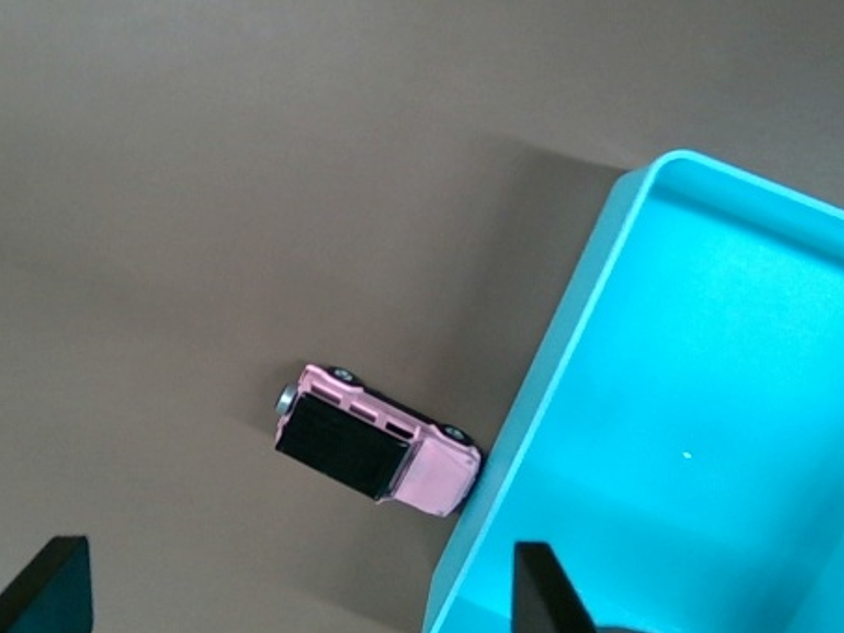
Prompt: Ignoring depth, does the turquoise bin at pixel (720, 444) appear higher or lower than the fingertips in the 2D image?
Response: Higher.

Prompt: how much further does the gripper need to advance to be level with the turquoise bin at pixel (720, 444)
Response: 27.4 centimetres forward.

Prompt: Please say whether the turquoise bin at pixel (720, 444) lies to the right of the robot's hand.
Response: yep

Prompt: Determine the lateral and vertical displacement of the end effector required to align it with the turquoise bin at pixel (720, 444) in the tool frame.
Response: 24.1 centimetres right, 6.6 centimetres down.

